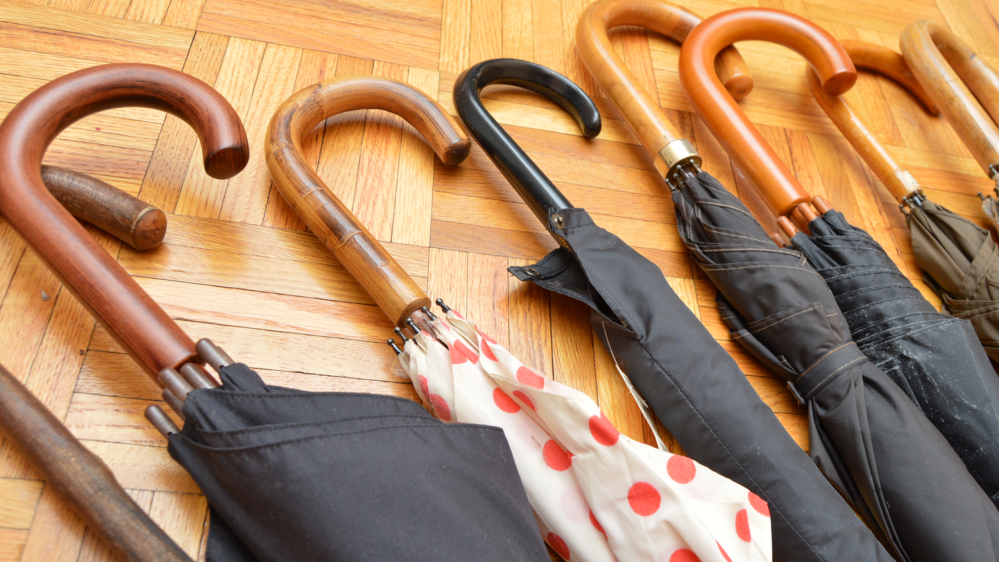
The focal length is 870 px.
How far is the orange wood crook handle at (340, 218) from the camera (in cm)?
50.8
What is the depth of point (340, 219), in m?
0.50
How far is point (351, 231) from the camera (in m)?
0.50
